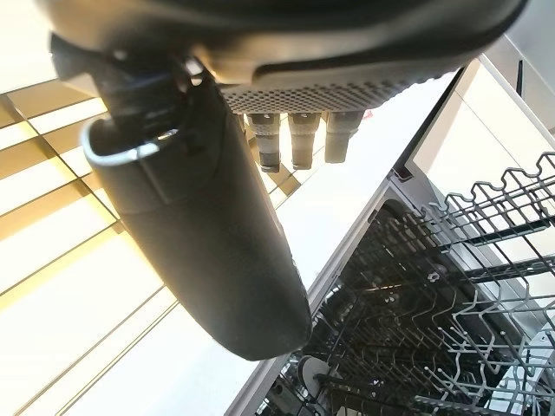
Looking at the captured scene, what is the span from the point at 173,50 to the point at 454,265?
54.3 centimetres

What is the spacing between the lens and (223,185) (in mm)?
59

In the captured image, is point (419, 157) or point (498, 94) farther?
point (498, 94)

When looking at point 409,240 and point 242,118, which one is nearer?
point 242,118

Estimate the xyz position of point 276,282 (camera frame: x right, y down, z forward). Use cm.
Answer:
(0.0, 1.9, 7.3)

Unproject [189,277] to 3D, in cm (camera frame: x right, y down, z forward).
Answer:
(-2.1, 1.5, 6.5)

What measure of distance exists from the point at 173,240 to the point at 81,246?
0.788m

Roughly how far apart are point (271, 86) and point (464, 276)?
0.532 metres

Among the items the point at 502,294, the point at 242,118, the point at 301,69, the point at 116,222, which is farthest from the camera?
the point at 116,222

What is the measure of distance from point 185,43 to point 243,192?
0.104 feet

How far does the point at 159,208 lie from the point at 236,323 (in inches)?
1.53

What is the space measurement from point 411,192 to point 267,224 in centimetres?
48.8

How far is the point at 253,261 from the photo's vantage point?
68 mm

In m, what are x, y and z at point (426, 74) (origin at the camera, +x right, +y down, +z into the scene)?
(0.035, -0.033, 0.061)

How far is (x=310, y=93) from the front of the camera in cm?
7.4

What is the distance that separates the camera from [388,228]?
1.667ft

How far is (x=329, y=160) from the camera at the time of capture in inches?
5.98

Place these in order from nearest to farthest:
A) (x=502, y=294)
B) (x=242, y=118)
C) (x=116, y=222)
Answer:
(x=242, y=118) < (x=502, y=294) < (x=116, y=222)

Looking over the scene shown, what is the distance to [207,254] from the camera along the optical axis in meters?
0.063

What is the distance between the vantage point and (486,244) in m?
0.424

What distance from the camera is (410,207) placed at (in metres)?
0.483

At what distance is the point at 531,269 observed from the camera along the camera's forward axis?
397mm

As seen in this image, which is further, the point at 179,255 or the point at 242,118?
the point at 242,118
